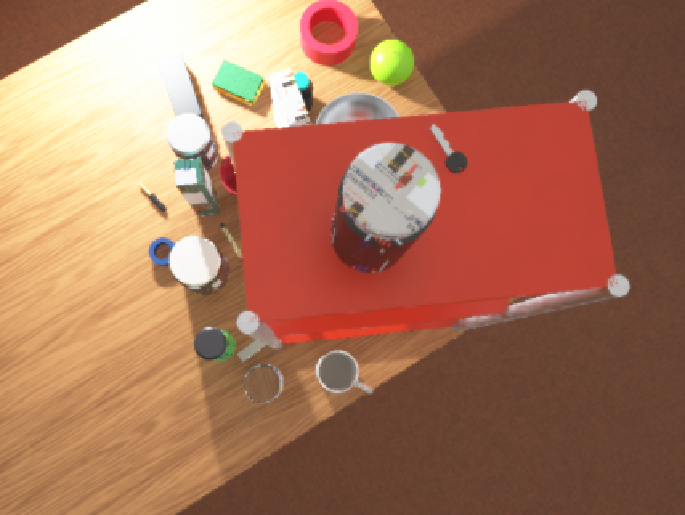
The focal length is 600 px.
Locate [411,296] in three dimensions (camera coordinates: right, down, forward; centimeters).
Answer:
(6.0, 3.4, 53.1)

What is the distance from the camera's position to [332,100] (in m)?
1.13

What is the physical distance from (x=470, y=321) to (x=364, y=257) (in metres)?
0.56

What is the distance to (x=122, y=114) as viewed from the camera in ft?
3.76

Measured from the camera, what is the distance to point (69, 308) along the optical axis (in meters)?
1.07

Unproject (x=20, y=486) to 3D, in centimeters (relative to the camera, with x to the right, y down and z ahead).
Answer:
(-56.1, 39.9, 101.6)

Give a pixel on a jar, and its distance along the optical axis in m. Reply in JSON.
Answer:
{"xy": [263, 384], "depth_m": 0.961}

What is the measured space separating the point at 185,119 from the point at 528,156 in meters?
0.66

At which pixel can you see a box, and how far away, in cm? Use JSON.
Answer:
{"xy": [287, 100], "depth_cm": 98.3}

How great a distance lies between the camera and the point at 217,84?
3.739 feet

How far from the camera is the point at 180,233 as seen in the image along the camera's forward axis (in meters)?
1.11

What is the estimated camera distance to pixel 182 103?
3.639 feet

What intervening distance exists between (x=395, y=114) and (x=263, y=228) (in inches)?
26.26

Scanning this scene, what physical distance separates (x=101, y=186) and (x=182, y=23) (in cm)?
36.0

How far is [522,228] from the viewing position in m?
0.55

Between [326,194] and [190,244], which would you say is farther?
[190,244]

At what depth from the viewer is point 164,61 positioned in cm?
112.1

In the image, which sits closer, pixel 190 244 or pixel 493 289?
pixel 493 289
